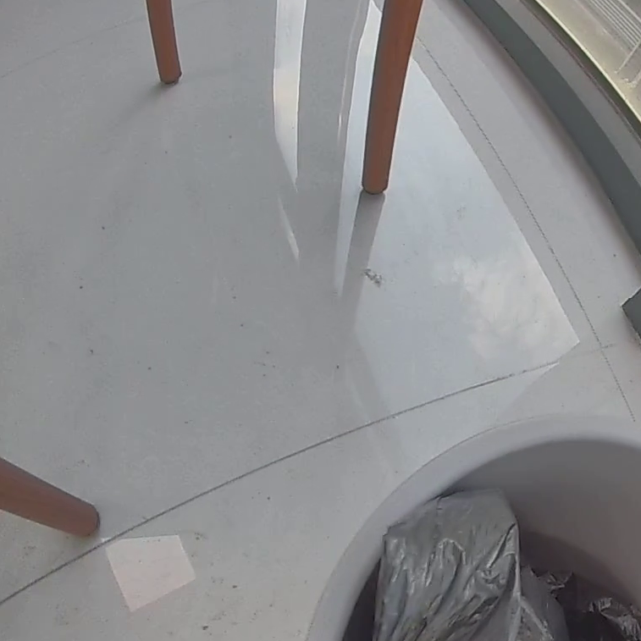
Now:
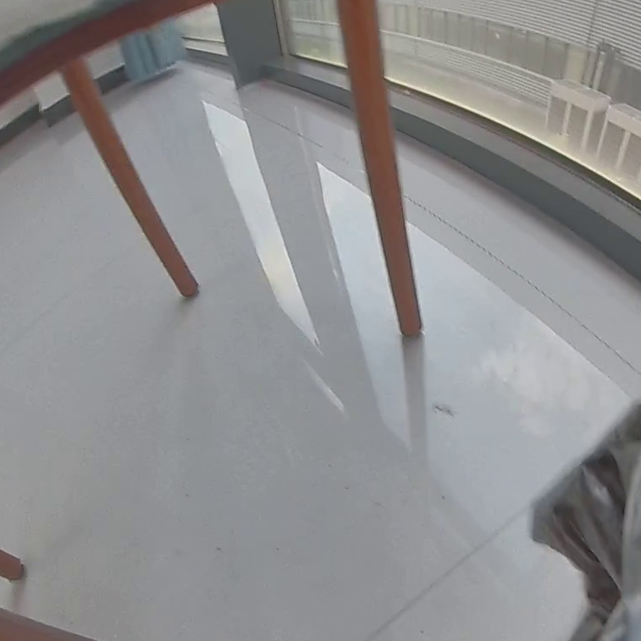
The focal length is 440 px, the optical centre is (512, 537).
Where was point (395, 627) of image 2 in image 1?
[241, 486]
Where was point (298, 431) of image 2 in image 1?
[215, 252]
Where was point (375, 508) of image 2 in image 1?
[262, 355]
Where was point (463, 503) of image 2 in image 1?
[355, 380]
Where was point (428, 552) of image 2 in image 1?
[301, 418]
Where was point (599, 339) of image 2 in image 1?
[562, 270]
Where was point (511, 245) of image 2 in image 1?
[517, 147]
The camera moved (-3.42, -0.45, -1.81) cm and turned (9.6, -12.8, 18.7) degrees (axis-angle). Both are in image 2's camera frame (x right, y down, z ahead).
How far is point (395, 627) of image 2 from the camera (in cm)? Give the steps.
Match in image 1: (241, 486)
Lens distortion: too large to triangulate
Estimated depth ≈ 37.9 cm
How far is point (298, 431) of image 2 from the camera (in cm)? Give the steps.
Match in image 1: (215, 252)
Lens distortion: too large to triangulate
Estimated depth ≈ 42.9 cm
